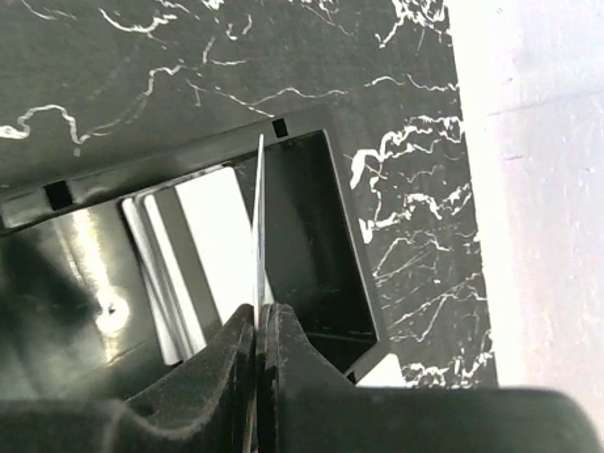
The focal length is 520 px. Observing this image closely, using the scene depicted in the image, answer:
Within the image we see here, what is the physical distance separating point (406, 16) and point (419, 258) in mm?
194

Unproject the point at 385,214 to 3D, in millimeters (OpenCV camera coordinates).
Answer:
(62, -9, 385)

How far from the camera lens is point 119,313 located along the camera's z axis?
226mm

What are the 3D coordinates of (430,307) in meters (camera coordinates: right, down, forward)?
(0.106, 0.067, 0.424)

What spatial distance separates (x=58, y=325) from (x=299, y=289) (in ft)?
0.376

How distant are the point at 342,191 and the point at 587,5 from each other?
0.342 meters

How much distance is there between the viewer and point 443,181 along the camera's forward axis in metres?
0.451

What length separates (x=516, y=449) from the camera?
0.031m

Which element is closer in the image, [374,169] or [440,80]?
[374,169]

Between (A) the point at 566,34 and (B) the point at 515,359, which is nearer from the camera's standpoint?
(A) the point at 566,34

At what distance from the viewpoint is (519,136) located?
486mm

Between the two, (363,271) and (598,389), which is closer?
(363,271)

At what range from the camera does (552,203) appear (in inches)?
18.89

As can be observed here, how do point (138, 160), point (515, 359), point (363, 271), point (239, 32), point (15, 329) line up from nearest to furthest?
point (138, 160) < point (15, 329) < point (363, 271) < point (239, 32) < point (515, 359)

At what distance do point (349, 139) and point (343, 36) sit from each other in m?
0.071

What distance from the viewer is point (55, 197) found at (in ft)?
0.445

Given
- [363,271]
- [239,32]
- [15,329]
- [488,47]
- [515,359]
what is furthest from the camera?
[515,359]

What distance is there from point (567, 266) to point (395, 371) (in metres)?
0.314

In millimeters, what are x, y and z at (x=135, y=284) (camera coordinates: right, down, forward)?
(-76, 27, 232)

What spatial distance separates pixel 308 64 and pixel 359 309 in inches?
6.68

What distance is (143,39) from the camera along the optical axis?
0.810ft

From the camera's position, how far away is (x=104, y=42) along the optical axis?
0.761ft

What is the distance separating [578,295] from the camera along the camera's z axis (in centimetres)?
48.1
